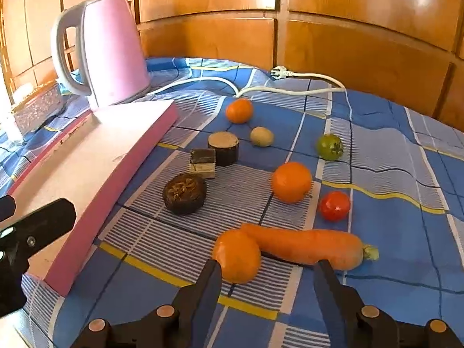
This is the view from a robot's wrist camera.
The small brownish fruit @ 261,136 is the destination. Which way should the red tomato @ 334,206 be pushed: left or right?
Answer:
Left.
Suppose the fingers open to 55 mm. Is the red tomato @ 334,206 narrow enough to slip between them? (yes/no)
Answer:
Yes.
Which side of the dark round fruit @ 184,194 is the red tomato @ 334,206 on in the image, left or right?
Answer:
Right.
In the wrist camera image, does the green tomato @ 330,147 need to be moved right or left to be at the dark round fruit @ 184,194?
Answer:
Left.
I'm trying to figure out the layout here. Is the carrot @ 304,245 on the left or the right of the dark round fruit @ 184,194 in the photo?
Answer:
Right.
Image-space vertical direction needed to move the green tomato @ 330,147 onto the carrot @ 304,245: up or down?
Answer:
Down.
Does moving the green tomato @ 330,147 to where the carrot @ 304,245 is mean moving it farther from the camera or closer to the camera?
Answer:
Closer.
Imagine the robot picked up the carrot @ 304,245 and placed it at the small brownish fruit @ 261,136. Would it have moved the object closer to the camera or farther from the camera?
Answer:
Farther.
